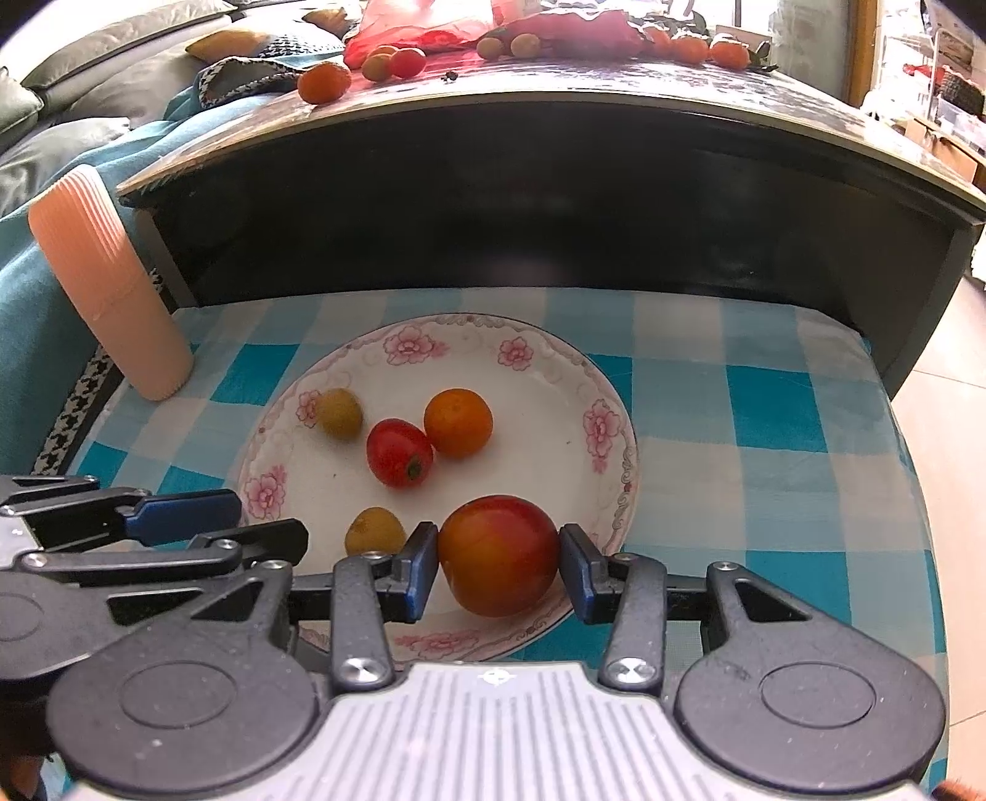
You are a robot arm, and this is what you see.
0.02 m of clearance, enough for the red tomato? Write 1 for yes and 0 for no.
0
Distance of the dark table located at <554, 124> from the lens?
0.192 m
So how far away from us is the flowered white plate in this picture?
0.225 m
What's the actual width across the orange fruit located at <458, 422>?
0.031 m
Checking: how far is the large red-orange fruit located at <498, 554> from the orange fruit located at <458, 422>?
0.091 m
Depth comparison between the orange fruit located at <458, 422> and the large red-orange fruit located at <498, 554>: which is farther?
the orange fruit
